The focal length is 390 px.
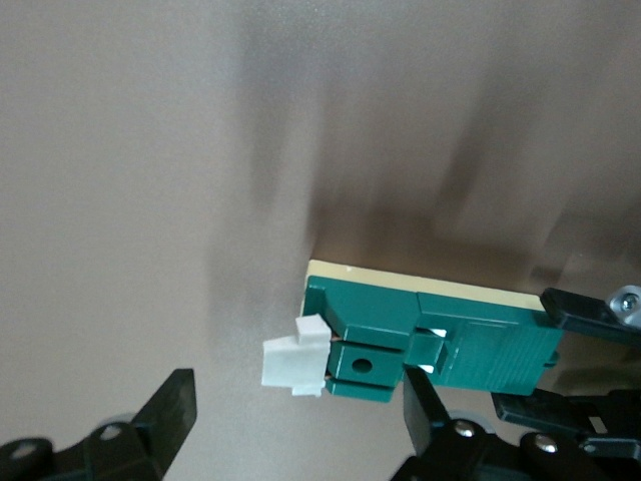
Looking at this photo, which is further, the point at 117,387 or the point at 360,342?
the point at 117,387

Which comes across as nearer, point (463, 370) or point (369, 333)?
point (369, 333)

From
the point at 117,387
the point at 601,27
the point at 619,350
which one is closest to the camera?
the point at 601,27

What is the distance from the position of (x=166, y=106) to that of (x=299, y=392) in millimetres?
135

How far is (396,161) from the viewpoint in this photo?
0.556 feet

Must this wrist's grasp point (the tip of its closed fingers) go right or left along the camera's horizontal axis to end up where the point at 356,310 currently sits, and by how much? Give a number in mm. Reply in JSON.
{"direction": "right", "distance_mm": 25}

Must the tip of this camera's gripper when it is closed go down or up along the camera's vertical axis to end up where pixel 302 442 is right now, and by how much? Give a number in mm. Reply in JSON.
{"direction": "down", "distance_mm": 71}

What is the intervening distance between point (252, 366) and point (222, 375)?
0.066 feet

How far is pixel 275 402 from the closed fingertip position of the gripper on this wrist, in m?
0.083

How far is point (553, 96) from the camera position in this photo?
0.154 metres

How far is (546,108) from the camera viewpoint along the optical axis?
0.514 feet

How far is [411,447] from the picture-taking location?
0.811 feet

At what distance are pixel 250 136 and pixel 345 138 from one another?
41mm

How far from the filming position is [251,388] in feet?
0.760

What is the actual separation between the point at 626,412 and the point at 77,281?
0.946 feet

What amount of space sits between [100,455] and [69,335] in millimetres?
153

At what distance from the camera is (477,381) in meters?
0.186

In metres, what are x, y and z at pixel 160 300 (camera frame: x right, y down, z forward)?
(-0.087, 0.031, 0.208)

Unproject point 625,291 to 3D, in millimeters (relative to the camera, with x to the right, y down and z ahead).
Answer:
(128, 21, 162)

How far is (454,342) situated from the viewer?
0.576 feet

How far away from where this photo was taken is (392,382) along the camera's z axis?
16.6cm

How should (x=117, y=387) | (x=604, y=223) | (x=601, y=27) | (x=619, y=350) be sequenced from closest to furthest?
(x=601, y=27), (x=604, y=223), (x=619, y=350), (x=117, y=387)

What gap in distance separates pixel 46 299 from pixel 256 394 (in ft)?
0.426

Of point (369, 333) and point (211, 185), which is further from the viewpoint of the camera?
point (211, 185)

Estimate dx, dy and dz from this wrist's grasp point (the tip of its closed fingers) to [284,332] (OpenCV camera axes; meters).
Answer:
(-0.010, -0.010, 0.048)

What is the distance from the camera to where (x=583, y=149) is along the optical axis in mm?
163

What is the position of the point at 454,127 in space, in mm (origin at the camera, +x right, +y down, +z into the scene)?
(55, -48, 162)
